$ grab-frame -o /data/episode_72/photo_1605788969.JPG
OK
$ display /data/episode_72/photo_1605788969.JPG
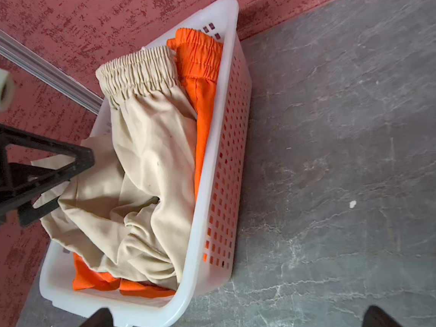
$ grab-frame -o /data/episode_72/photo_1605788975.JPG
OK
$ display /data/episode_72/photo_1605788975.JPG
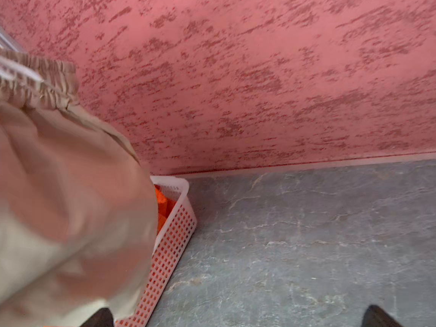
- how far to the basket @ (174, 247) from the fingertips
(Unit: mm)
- approximately 450 millimetres
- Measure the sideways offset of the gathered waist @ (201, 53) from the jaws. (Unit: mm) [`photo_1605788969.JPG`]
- 30 millimetres left
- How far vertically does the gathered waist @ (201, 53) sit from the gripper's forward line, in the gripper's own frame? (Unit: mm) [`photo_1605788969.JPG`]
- 75 millimetres up
